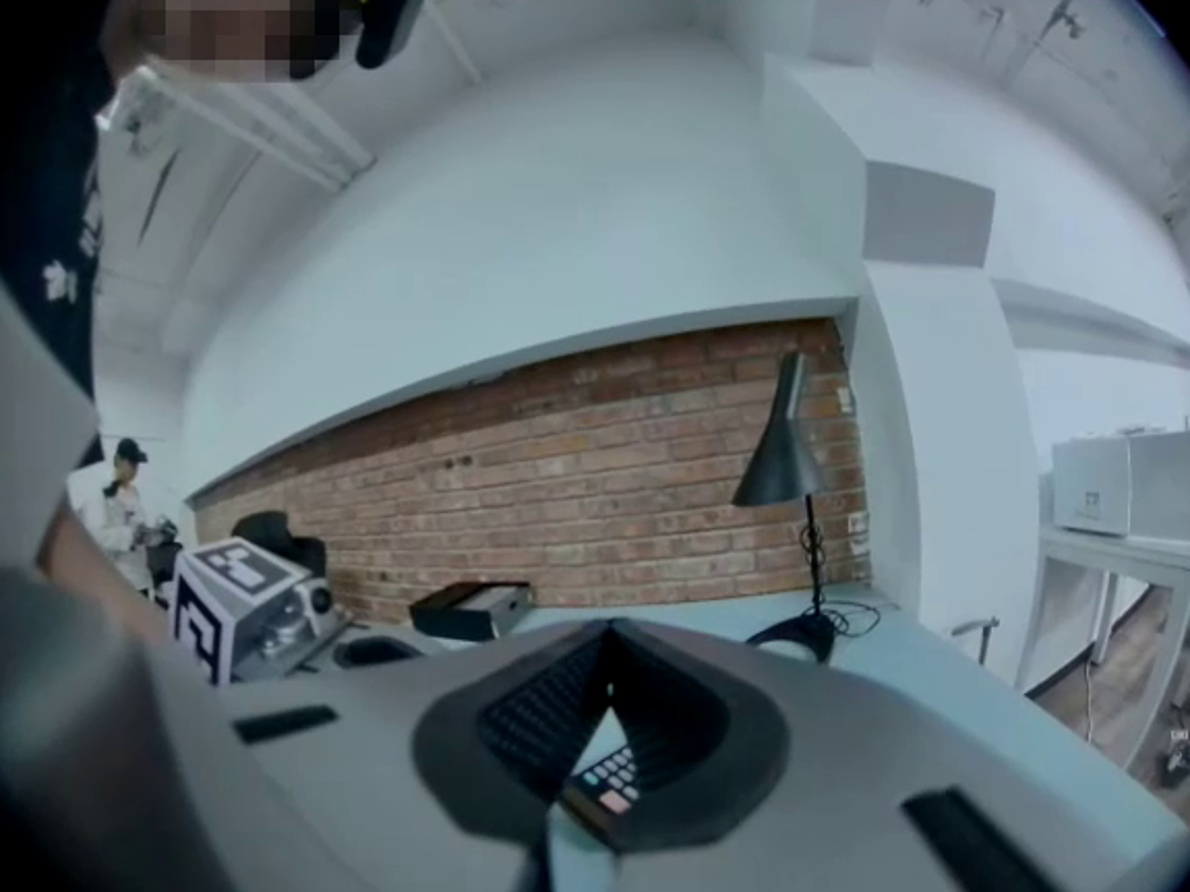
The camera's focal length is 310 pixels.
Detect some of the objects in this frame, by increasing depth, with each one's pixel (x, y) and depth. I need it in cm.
1. black desk lamp: [783, 466], 42.0 cm
2. black box: [466, 611], 62.6 cm

